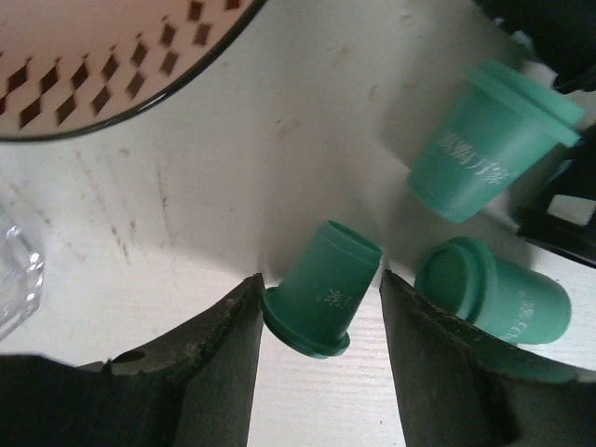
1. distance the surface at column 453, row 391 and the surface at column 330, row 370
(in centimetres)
Approximately 9.5 centimetres.
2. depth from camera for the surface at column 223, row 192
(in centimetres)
Depth: 13.3 centimetres.
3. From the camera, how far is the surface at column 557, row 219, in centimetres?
It's roughly 10.1 centimetres from the lens.
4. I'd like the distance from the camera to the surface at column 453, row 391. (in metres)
0.069 metres or so.
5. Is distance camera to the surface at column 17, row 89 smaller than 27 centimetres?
yep
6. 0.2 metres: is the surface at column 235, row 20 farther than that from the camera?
nope
